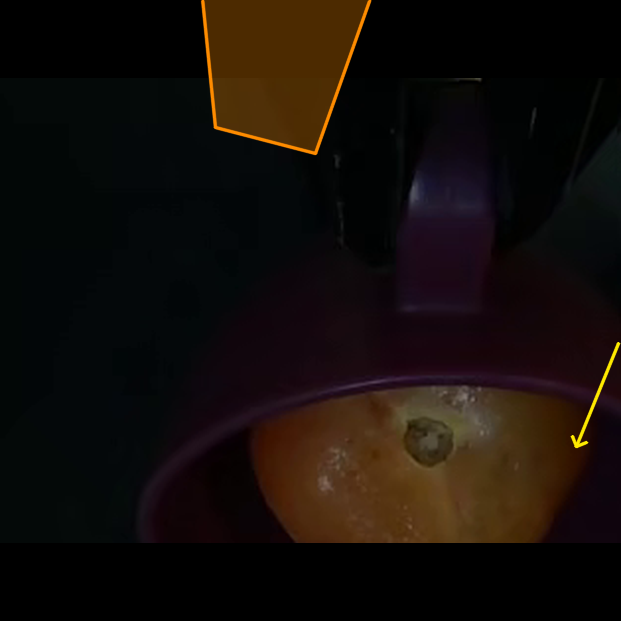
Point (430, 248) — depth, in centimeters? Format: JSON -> {"value_cm": 8.8}
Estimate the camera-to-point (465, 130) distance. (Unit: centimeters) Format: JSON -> {"value_cm": 8.4}
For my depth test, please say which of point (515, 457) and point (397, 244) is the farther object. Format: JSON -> {"value": "point (515, 457)"}
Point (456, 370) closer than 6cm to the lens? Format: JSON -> {"value": false}
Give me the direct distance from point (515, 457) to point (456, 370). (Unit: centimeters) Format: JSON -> {"value_cm": 4.6}
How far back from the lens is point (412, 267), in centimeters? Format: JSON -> {"value_cm": 9.2}
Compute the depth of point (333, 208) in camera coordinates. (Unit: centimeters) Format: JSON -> {"value_cm": 8.6}
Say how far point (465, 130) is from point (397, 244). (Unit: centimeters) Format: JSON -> {"value_cm": 1.5}
